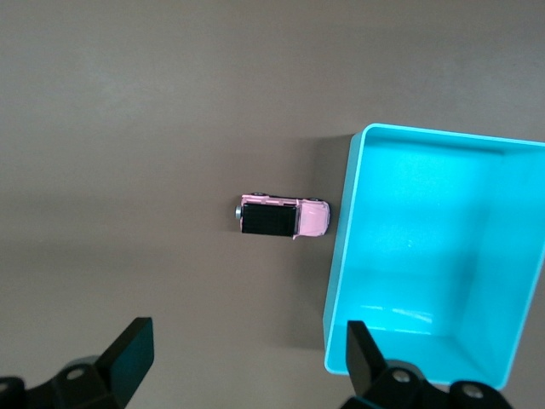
Tell me how wide the pink jeep toy @ 264,213 is. Tell me briefly. Answer: Best guess: 0.053 m.
Next: overall length of the pink jeep toy @ 264,213. Tell me briefly. Answer: Looks like 0.130 m.
Depth to the pink jeep toy @ 264,213, please. Tell me briefly. Answer: Maybe 0.447 m.
